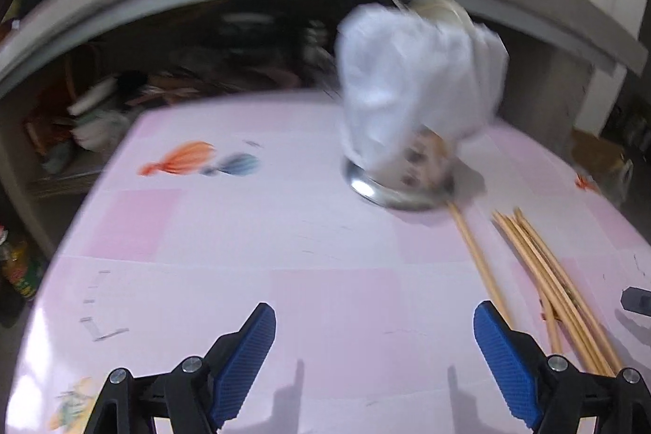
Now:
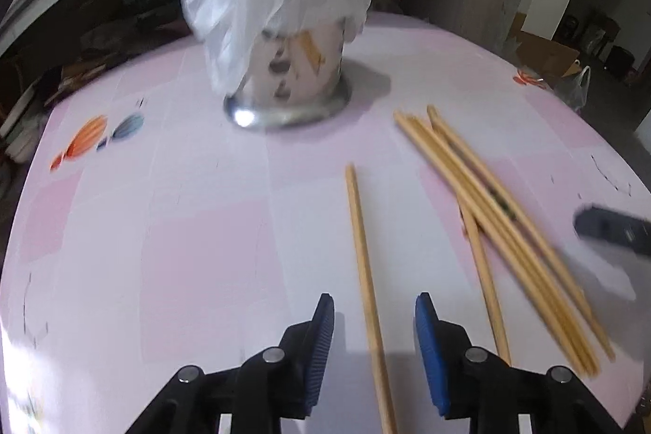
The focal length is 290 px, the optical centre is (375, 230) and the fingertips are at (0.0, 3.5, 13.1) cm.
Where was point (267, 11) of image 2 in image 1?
[427, 110]
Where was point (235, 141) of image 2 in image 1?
[361, 210]
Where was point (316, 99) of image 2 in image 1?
[430, 189]
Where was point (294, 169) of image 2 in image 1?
[416, 248]
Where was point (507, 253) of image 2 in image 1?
[573, 332]
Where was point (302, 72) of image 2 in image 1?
[430, 165]
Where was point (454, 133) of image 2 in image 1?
[535, 233]
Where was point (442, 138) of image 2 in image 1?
[526, 236]
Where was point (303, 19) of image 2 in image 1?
[450, 124]
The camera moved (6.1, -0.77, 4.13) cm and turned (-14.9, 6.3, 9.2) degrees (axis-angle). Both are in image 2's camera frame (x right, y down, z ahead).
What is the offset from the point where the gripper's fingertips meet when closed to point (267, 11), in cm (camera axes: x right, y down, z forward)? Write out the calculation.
Same point in image 1: (427, 110)
Lens distortion: too large to triangulate
Depth ≈ 11.6 cm
Right of the camera ≈ -5.9 cm
Down from the camera ≈ -12.0 cm
From the fingertips = (right, down, depth) − fingertips = (-5.9, -12.0, 11.6) − (0.0, 3.5, 13.1) = (-5.9, -15.5, -1.5) cm
Between the fingers? no
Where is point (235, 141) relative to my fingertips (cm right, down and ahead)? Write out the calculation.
Same point in image 1: (361, 210)
Lens distortion: too large to triangulate
Depth ≈ 20.0 cm
Right of the camera ≈ -11.0 cm
Down from the camera ≈ -7.0 cm
From the fingertips = (right, down, depth) − fingertips = (-11.0, -7.0, 20.0) − (0.0, 3.5, 13.1) = (-11.0, -10.5, 6.9) cm
Between the fingers? no
